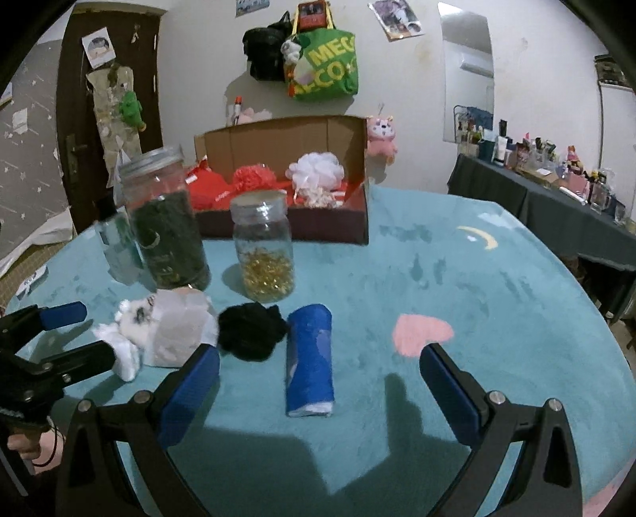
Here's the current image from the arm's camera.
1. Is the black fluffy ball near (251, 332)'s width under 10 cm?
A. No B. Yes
B. Yes
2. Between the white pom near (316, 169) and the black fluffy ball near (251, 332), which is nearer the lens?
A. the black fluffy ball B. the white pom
A. the black fluffy ball
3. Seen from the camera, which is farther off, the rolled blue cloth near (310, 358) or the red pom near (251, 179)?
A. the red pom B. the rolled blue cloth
A. the red pom
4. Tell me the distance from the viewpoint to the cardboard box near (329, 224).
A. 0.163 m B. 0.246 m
B. 0.246 m
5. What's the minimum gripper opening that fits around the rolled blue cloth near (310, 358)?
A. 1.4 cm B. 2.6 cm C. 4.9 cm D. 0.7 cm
B. 2.6 cm
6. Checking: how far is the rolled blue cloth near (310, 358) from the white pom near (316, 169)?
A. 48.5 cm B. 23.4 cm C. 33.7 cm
C. 33.7 cm
